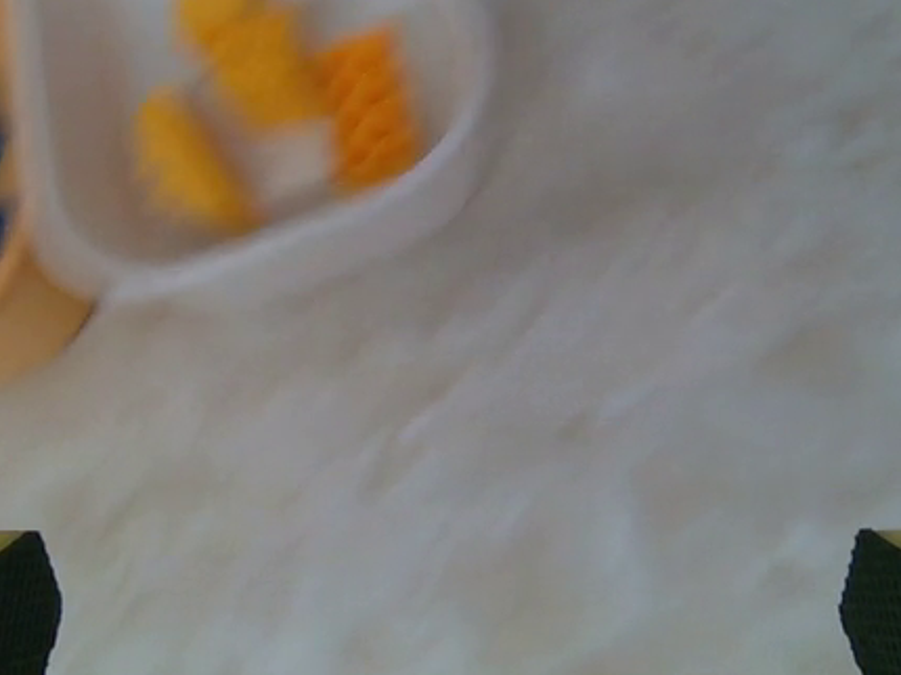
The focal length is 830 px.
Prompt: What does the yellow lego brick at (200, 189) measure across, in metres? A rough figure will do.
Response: 0.03 metres.

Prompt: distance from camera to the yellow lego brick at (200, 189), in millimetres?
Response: 310 millimetres.

